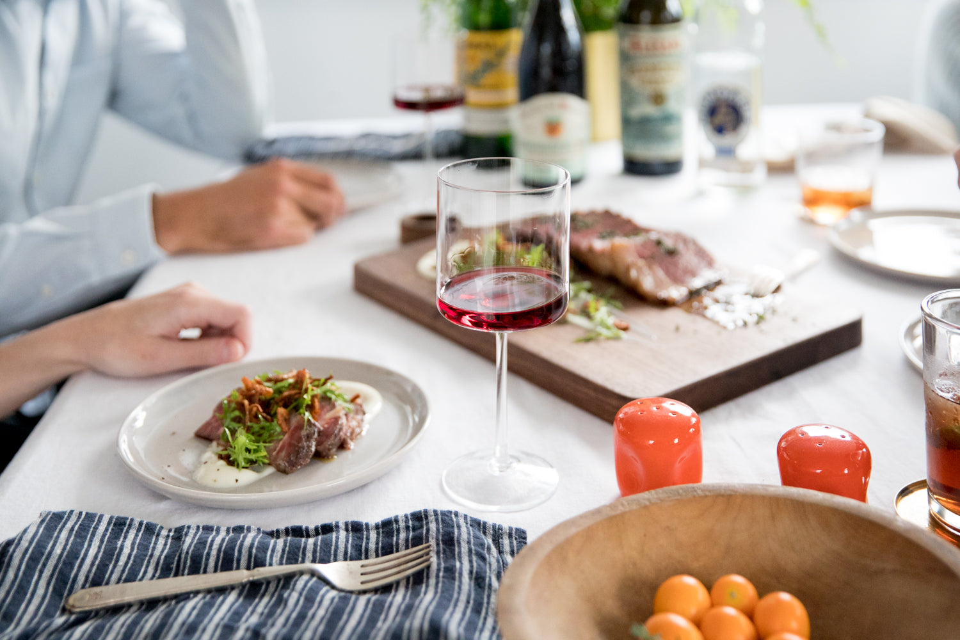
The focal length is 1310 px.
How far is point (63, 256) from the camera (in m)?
1.221
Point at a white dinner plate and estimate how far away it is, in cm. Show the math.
Position in the image: (198, 397)
Edges: (117, 446), (428, 420)
Span in pixels = sqrt((428 - 117)^2 + (446 - 420)^2) = 312 px
True span: about 21.3 cm
Distance from the camera = focal length * true span / span in pixels = 1310 * 21.3 / 312 = 89.4 cm
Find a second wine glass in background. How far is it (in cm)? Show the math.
Position in the image: (425, 98)
Edges: (425, 34), (427, 211)
Span in pixels = sqrt((427 - 425)^2 + (211 - 34)^2) = 177 px
True span: about 17.9 cm
Distance from the camera = focal length * true span / span in pixels = 1310 * 17.9 / 177 = 132.5 cm
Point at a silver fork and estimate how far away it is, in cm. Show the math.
Position in the image: (220, 580)
Edges: (64, 603), (430, 559)
Span in pixels = sqrt((430 - 64)^2 + (603 - 559)^2) = 369 px
True span: about 21.2 cm
Distance from the camera = focal length * true span / span in pixels = 1310 * 21.2 / 369 = 75.3 cm
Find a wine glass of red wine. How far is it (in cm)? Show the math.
Position in the image: (503, 296)
Edges: (500, 509), (503, 157)
Span in pixels = sqrt((503 - 500)^2 + (509 - 157)^2) = 352 px
True span: about 21.7 cm
Distance from the camera = focal length * true span / span in pixels = 1310 * 21.7 / 352 = 80.8 cm
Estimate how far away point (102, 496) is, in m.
0.854
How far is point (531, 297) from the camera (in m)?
0.806
